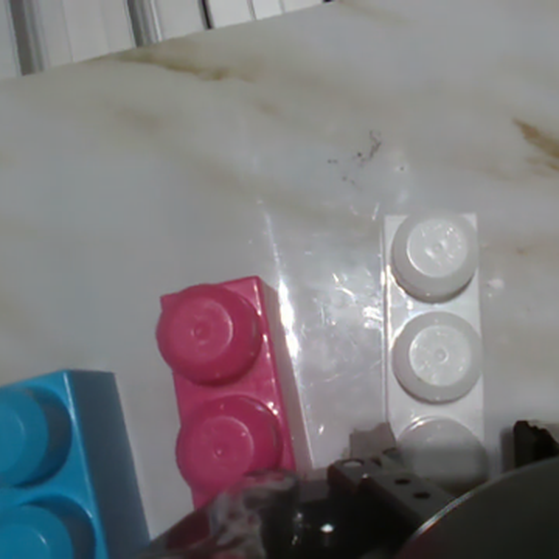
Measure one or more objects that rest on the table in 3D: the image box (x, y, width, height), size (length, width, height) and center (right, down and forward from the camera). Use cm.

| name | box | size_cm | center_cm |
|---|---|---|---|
| pink toy brick | [157, 276, 144, 232] | [5.7, 3.2, 5.8] | [-1.2, 3.2, 21.6] |
| white toy brick | [382, 211, 102, 242] | [7.4, 3.0, 3.8] | [4.9, 1.5, 22.1] |

